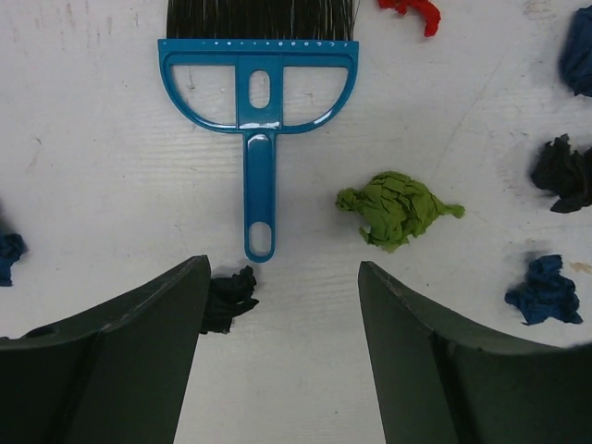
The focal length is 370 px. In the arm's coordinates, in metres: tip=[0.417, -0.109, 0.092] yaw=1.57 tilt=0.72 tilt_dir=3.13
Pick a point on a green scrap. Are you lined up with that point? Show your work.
Green scrap: at (395, 203)
Where the gripper would land if lowered vertically: (286, 233)
Gap right in the image ≈ 0.060 m
Gap up in the image ≈ 0.021 m
Image right, in the arm's axes = (cos(yaw), sin(yaw)) = (cos(1.57), sin(1.57)) = (0.001, 1.000)
Image up, in the arm's axes = (-sin(yaw), cos(yaw)) = (-1.000, 0.001)
Move = gap right × image right + gap up × image up = 0.060 × (0.001, 1.000) + 0.021 × (-1.000, 0.001) = (-0.021, 0.060) m
New position = tip + move = (0.417, -0.109) + (-0.021, 0.060) = (0.396, -0.049) m
Length of the move = √((-0.021)² + 0.060²) = 0.064 m
Lined up (within 0.02 m)? 0.064 ≥ 0.02, so no
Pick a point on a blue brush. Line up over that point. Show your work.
Blue brush: at (270, 55)
Where the gripper would land if lowered vertically: (286, 233)
Gap right in the image ≈ -0.009 m
Gap up in the image ≈ 0.100 m
Image right, in the arm's axes = (cos(yaw), sin(yaw)) = (cos(1.57), sin(1.57)) = (0.001, 1.000)
Image up, in the arm's axes = (-sin(yaw), cos(yaw)) = (-1.000, 0.001)
Move = gap right × image right + gap up × image up = -0.009 × (0.001, 1.000) + 0.100 × (-1.000, 0.001) = (-0.100, -0.009) m
New position = tip + move = (0.417, -0.109) + (-0.100, -0.009) = (0.317, -0.118) m
Length of the move = √((-0.100)² + (-0.009)²) = 0.100 m
Lined up already (within 0.02 m)? 0.100 ≥ 0.02, so no
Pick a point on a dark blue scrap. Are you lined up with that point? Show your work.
Dark blue scrap: at (546, 296)
Where the gripper would land if lowered vertically: (286, 233)
Gap right in the image ≈ 0.153 m
Gap up in the image ≈ -0.033 m
Image right, in the arm's axes = (cos(yaw), sin(yaw)) = (cos(1.57), sin(1.57)) = (0.001, 1.000)
Image up, in the arm's axes = (-sin(yaw), cos(yaw)) = (-1.000, 0.001)
Move = gap right × image right + gap up × image up = 0.153 × (0.001, 1.000) + (-0.033) × (-1.000, 0.001) = (0.033, 0.153) m
New position = tip + move = (0.417, -0.109) + (0.033, 0.153) = (0.450, 0.044) m
Length of the move = √(0.033² + 0.153²) = 0.157 m
Lined up (within 0.02 m)? 0.157 ≥ 0.02, so no
